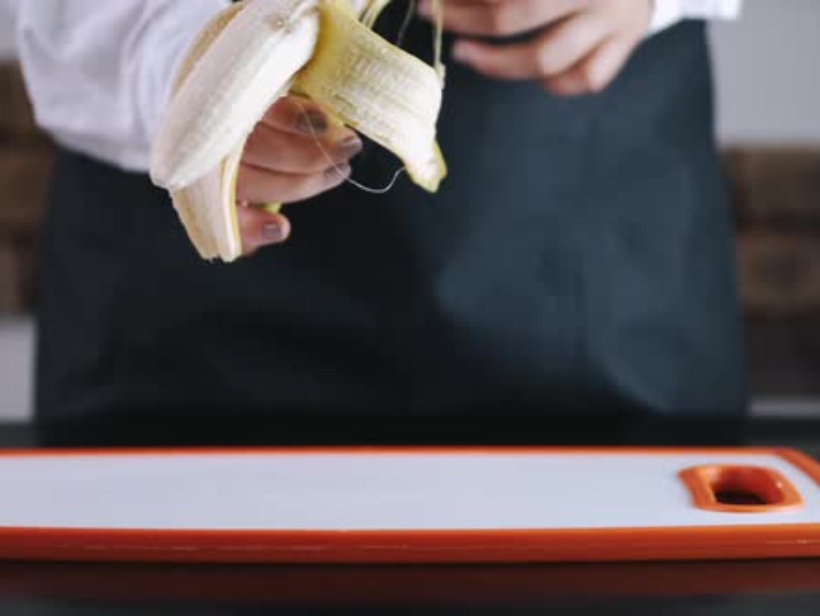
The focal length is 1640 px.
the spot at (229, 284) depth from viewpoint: 82.9 centimeters.
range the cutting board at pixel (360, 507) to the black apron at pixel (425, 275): 23.6 centimeters.
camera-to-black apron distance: 81.8 centimeters.
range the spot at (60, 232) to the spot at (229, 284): 11.5 centimeters.
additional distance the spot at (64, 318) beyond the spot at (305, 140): 27.7 centimeters.
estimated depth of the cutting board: 60.2 centimeters.
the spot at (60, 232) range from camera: 88.6 centimeters.
